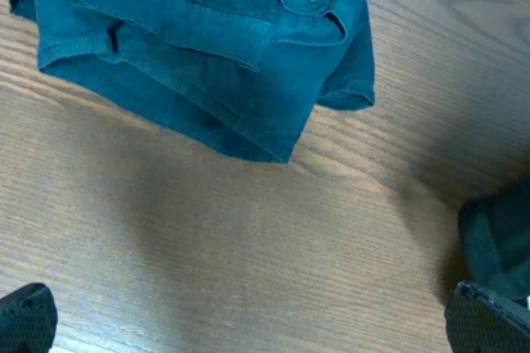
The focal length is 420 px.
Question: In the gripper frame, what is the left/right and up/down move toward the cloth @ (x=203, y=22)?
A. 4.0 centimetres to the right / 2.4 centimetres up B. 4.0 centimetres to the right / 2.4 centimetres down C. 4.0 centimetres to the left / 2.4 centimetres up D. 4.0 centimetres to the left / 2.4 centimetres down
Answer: C. 4.0 centimetres to the left / 2.4 centimetres up

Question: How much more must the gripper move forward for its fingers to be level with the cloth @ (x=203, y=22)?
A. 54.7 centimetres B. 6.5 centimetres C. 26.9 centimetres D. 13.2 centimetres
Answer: C. 26.9 centimetres

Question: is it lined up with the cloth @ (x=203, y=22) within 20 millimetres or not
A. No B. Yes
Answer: A. No

